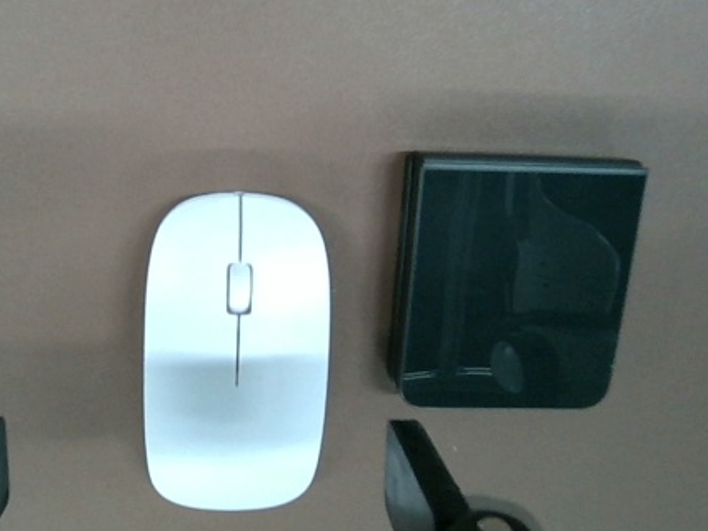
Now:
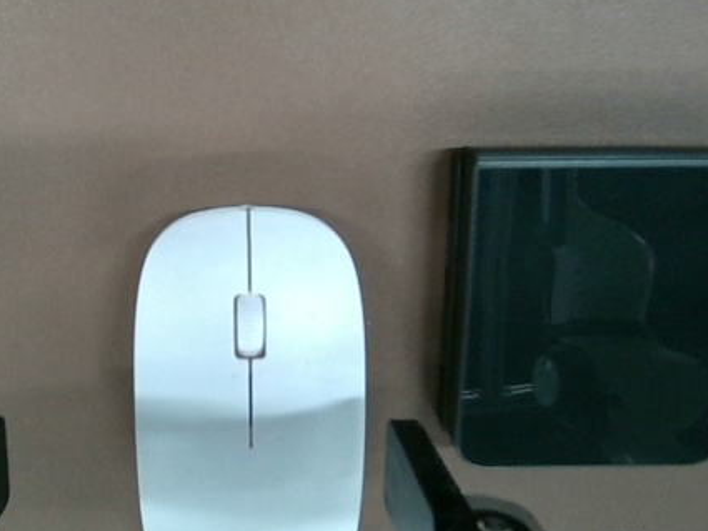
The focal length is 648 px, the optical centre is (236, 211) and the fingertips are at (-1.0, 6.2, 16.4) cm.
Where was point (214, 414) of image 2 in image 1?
[208, 359]
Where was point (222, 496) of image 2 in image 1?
[212, 426]
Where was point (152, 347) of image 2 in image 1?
[159, 303]
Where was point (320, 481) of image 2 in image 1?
[292, 416]
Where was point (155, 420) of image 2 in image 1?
[160, 361]
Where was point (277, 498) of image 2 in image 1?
[256, 429]
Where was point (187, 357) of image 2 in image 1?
[187, 312]
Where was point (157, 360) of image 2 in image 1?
[163, 314]
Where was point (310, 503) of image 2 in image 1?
[283, 434]
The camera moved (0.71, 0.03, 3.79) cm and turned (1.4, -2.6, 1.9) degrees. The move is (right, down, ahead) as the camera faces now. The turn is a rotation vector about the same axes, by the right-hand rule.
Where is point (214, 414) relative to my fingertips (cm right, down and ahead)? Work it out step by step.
Match in image 1: (208, 359)
Lens distortion: small
With the camera's turn undone = (208, 359) rotated by (-1.4, 2.6, -1.9) degrees = (243, 376)
Shift in y = 376 − 414 = -38 px
Pixels from centre = 376 − 211 = 165 px
Depth = (focal length × move down − pixels from centre × move ahead) / shift = (648 × 0.03 − 165 × 3.79) / (-38) = (19.44 − 625.35) / (-38) = -605.91 / (-38) = 15.9 cm
Right of the camera = (x − centre x) × depth / focal length = (214 − 236) × 15.9 / 648 = -0.5 cm
Down from the camera = (y − centre y) × depth / focal length = (414 − 211) × 15.9 / 648 = 5.0 cm
Offset = (right, down, depth) − fingertips = (-0.5, 5.0, 15.9) − (-1.0, 6.2, 16.4) = (0.5, -1.2, -0.5) cm
Would closing now pinch that exact spot? maybe
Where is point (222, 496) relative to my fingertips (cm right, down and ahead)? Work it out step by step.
Match in image 1: (212, 426)
Lens distortion: small
With the camera's turn undone = (212, 426) rotated by (-1.4, 2.6, -1.9) degrees = (249, 444)
Shift in y = 444 − 496 = -52 px
Pixels from centre = 444 − 211 = 233 px
Depth = (focal length × move down − pixels from centre × move ahead) / shift = (648 × 0.03 − 233 × 3.79) / (-52) = (19.44 − 883.07) / (-52) = -863.63 / (-52) = 16.6 cm
Right of the camera = (x − centre x) × depth / focal length = (222 − 236) × 16.6 / 648 = -0.4 cm
Down from the camera = (y − centre y) × depth / focal length = (496 − 211) × 16.6 / 648 = 7.3 cm
Offset = (right, down, depth) − fingertips = (-0.4, 7.3, 16.6) − (-1.0, 6.2, 16.4) = (0.6, 1.1, 0.2) cm
Would closing now pinch that exact spot? maybe
